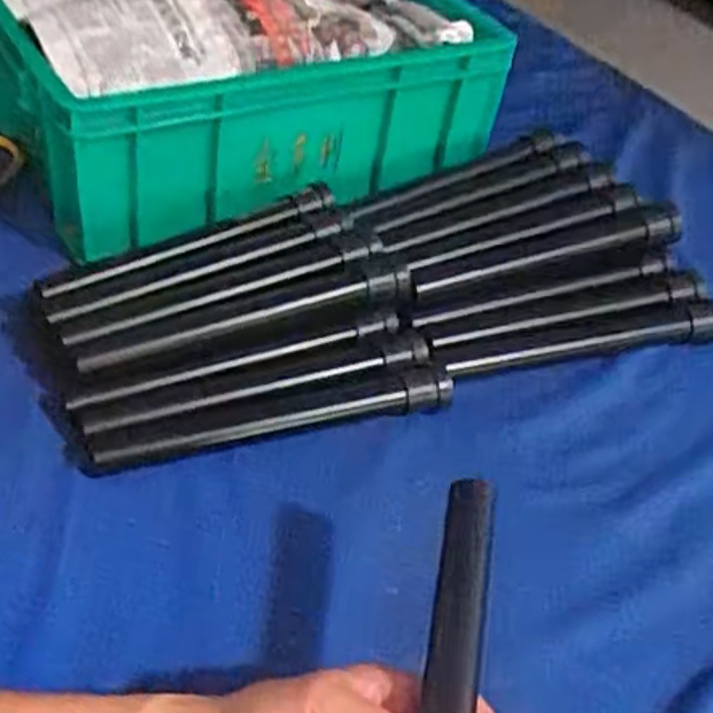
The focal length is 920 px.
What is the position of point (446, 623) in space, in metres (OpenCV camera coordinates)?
(0.042, 0.126, 0.433)

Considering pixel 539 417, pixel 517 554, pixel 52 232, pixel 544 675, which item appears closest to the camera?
pixel 544 675

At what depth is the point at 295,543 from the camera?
22.62 inches

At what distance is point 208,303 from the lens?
2.069ft

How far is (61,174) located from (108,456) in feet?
0.77

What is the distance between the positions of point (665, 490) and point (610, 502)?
0.135 ft

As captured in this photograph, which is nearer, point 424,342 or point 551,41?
point 424,342

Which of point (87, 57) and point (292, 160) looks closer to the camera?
point (87, 57)

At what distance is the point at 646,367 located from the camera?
0.70m

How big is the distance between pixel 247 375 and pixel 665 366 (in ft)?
1.04

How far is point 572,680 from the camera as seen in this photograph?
505 mm

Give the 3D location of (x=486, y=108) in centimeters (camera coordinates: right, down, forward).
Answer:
(11.5, -22.0, 83.5)

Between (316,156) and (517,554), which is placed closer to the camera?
(517,554)

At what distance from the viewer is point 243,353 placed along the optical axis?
61.7 cm

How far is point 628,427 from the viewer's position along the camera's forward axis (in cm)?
65.7

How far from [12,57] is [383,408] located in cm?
38.1

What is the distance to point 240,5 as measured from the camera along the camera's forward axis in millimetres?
728

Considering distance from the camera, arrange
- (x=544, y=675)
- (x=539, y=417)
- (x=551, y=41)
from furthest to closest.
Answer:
(x=551, y=41)
(x=539, y=417)
(x=544, y=675)

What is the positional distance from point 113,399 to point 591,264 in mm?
399

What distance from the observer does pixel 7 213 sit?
29.12 inches

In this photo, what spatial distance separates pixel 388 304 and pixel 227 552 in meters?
0.21

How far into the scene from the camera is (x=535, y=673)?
503mm

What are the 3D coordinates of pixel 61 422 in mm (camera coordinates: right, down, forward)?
(-194, 44, 594)
